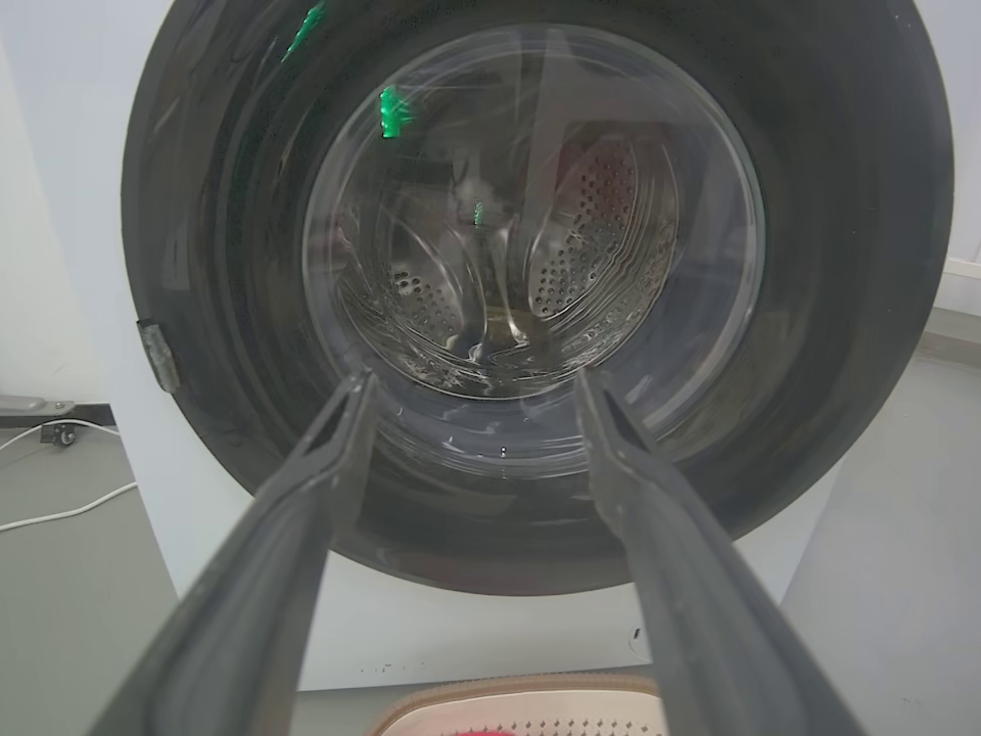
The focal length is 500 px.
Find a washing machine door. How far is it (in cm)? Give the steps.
Position in the image: (225, 306)
Edge pixels: (133, 297), (934, 297)
Size in the image = 934 - 133 = 801 px
Physical size ~ 49.1 cm
Distance from the camera = focal length * physical size / size in the image = 500 * 49.1 / 801 = 30.6 cm
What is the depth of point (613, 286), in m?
0.42
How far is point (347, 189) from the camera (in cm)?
33.3
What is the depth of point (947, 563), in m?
0.74
